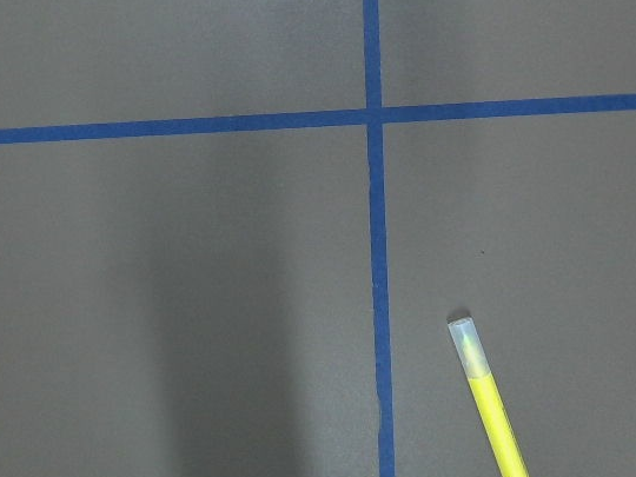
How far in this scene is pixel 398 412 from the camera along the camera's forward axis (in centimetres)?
35.9

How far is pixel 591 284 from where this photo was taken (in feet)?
1.146

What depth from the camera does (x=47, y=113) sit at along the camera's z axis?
362mm

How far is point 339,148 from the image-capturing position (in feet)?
1.160

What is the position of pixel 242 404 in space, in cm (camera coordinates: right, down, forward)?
(-5.1, 11.1, 36.3)

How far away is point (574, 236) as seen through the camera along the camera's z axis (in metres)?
0.349

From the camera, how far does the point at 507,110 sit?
347 mm

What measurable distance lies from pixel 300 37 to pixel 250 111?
5.8 centimetres

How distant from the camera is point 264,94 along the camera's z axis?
0.354m

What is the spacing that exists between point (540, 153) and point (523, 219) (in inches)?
1.70

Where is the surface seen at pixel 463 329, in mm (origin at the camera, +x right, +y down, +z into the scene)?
(92, 57, 347)

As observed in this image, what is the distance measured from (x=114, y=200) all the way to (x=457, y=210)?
0.227 meters

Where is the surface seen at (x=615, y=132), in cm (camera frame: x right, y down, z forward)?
(18.7, -6.7, 34.5)

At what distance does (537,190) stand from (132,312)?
27.7 centimetres

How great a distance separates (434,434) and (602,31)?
0.913ft

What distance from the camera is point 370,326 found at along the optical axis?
35.7 cm

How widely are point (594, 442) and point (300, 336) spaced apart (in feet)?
0.654

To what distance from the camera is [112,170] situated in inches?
14.22
